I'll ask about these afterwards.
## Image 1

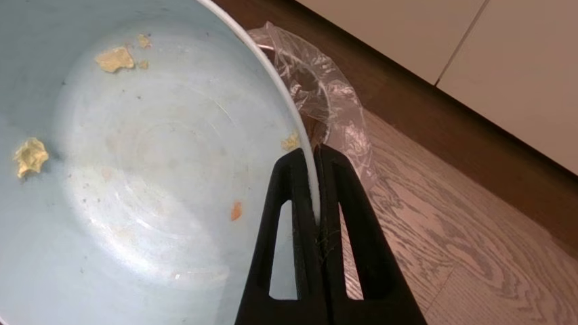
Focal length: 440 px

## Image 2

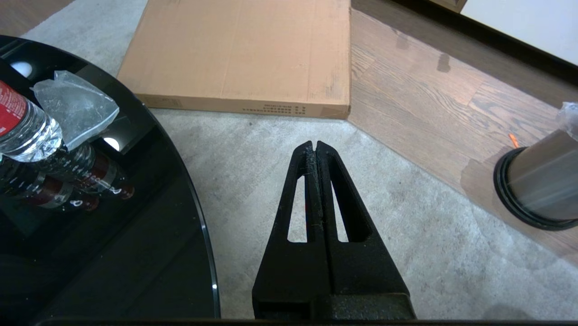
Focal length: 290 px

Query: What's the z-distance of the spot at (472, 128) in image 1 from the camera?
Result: 86.2 cm
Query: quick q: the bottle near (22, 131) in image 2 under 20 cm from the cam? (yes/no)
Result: No
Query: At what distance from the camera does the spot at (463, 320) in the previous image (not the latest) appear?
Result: 71.1 cm
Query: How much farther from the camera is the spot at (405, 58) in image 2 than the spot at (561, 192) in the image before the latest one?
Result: 18.4 cm
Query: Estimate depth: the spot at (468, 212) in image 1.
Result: 78.8 cm
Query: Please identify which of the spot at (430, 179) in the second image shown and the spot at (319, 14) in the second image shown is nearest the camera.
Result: The spot at (430, 179) in the second image shown
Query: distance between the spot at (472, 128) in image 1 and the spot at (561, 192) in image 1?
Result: 19.3 cm
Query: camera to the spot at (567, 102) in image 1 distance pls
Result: 61.3 cm
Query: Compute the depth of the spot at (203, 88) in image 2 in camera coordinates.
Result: 86.2 cm
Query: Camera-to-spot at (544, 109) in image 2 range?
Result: 89.0 cm
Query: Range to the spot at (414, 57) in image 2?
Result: 99.8 cm
